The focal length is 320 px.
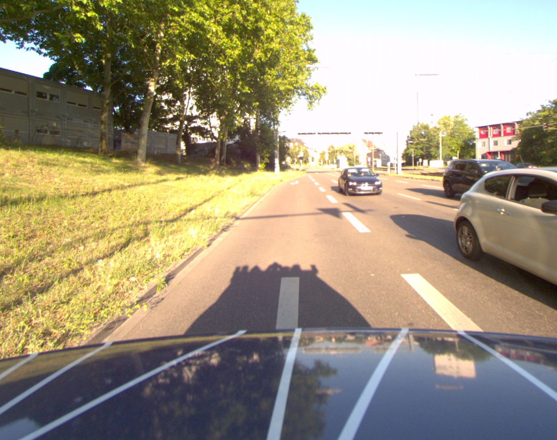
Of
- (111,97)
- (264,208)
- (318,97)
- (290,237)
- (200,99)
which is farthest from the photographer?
(200,99)

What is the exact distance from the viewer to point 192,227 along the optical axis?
27.7 feet

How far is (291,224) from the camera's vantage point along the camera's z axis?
920 cm

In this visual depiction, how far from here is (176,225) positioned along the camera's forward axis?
9293 millimetres

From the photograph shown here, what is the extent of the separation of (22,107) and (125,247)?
26.6 meters

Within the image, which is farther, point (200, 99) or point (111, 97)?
point (200, 99)

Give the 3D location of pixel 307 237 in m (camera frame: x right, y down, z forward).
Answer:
(0.72, 0.38, 7.59)

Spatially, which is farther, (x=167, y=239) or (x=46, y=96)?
(x=46, y=96)

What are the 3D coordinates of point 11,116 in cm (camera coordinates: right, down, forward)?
(-2010, -790, 2438)

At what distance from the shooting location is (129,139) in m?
33.1

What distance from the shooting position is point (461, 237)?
4916 mm

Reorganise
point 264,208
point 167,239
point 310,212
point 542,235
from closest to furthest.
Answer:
point 542,235, point 167,239, point 310,212, point 264,208

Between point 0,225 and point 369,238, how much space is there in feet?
24.2

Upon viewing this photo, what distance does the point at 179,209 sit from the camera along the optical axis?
11385 millimetres

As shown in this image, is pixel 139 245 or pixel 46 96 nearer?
pixel 139 245

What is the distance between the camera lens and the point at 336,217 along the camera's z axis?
10.1 meters

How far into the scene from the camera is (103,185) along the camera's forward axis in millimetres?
12271

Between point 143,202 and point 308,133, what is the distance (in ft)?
107

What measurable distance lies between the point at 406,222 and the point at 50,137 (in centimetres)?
2986

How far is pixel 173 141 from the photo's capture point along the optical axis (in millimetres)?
40769

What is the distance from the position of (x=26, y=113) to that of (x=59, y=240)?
25.8 m

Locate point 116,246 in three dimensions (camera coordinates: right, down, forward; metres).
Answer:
(-3.29, 0.49, 6.91)

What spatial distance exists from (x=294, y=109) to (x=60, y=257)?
83.8ft
